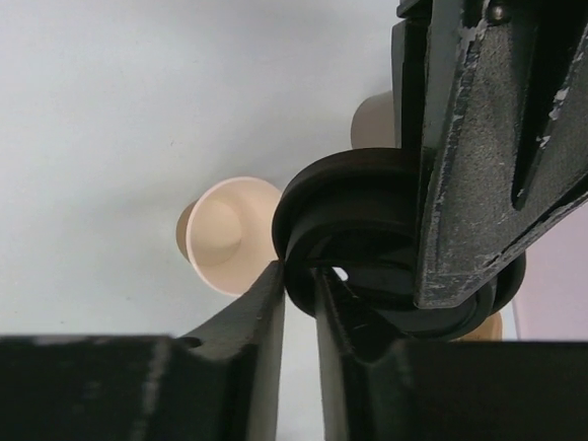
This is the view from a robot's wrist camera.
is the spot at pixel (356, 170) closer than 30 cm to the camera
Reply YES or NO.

YES

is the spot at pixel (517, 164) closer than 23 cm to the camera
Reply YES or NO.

YES

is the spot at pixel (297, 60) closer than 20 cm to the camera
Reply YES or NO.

NO

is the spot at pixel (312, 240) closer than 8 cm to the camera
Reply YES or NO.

NO

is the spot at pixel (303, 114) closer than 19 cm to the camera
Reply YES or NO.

NO

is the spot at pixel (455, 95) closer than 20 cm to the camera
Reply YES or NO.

YES

